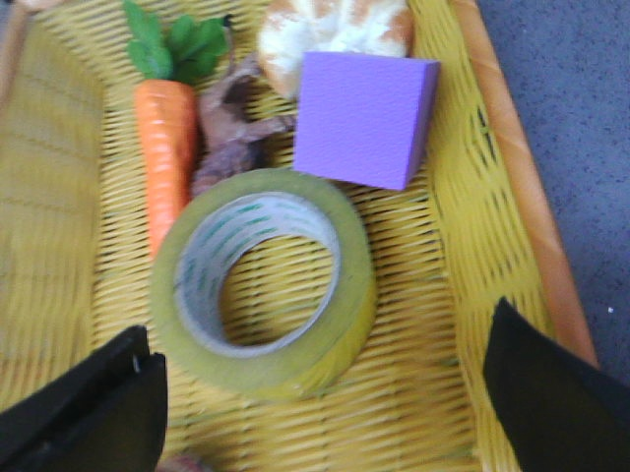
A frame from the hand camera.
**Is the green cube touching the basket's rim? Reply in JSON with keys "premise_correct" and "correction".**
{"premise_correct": false, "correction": "The cube is purple, not green."}

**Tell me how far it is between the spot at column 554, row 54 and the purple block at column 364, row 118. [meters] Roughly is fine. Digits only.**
0.16

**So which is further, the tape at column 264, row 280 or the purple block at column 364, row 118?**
tape

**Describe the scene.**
A yellow woven basket sits on a dark blue-grey surface, holding a roll of clear tape, a block, a toy carrot, a brownish-purple figure and a bread-like item. Two dark gripper fingers reach in from the lower corners of the view.

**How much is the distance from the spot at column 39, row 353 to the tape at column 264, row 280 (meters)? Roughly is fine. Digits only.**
0.13

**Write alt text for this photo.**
A yellow woven basket holding a roll of tape and several small objects, seen between two dark gripper fingers.

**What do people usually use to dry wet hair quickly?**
A hair dryer

